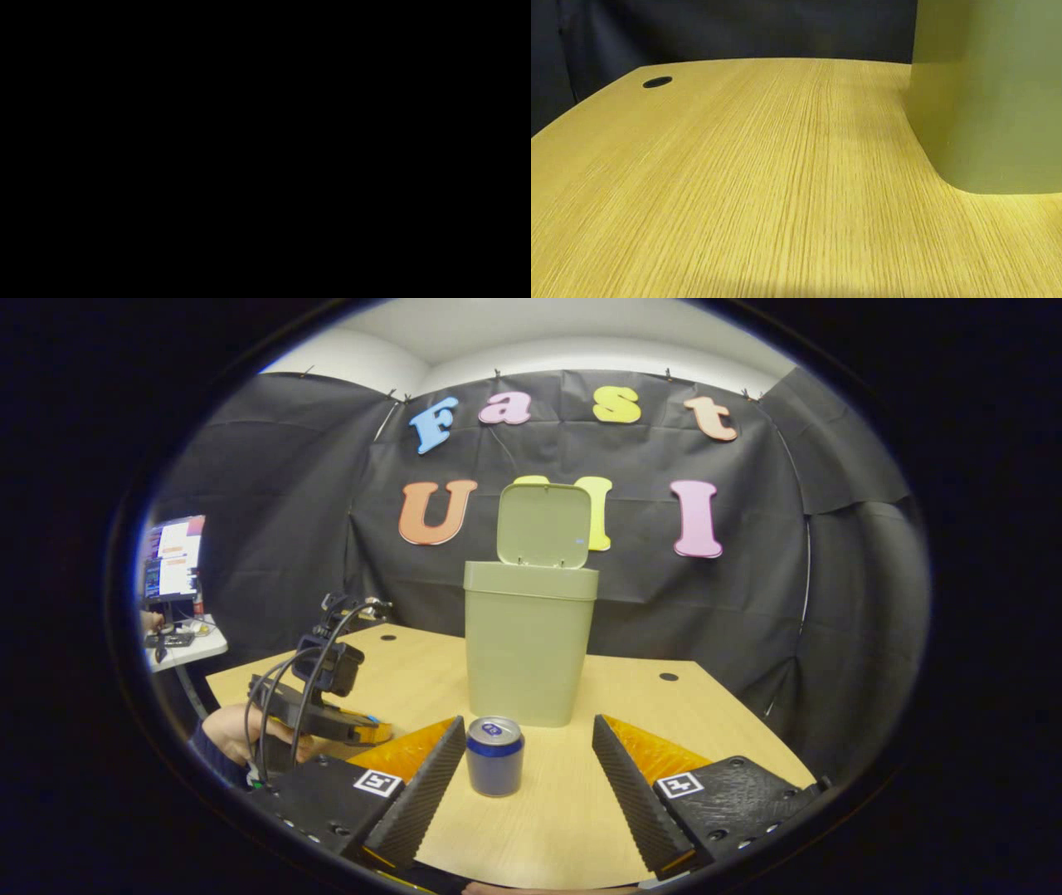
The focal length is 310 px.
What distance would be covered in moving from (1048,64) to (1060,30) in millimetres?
30

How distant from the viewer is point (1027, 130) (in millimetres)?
171

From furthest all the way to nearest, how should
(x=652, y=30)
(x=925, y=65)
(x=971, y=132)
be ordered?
(x=652, y=30)
(x=925, y=65)
(x=971, y=132)

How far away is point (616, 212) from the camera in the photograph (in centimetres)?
20.4

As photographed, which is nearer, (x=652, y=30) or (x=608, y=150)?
(x=608, y=150)

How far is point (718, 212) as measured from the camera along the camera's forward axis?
0.668ft

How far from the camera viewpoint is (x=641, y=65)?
622mm

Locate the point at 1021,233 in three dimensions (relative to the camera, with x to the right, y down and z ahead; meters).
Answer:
(0.160, 0.065, 0.168)

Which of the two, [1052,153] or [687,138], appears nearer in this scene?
[1052,153]

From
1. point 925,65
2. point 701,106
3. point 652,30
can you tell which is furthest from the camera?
point 652,30

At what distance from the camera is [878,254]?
166 millimetres

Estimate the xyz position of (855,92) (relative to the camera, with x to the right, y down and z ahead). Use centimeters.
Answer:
(7.7, -8.8, 40.2)

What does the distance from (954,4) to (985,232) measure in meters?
0.18

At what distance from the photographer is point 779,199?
214 mm

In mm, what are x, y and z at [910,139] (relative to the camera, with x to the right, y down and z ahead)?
(112, -13, 286)

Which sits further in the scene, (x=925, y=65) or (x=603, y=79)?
(x=603, y=79)

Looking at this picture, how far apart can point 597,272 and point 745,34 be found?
563mm

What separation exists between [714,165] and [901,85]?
30.9 centimetres

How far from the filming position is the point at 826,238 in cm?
18.0

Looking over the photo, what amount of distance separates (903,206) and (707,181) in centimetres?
15.1

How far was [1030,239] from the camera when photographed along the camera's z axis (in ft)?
0.53

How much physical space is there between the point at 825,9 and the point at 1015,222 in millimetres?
556

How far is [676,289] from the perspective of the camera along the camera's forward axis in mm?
146
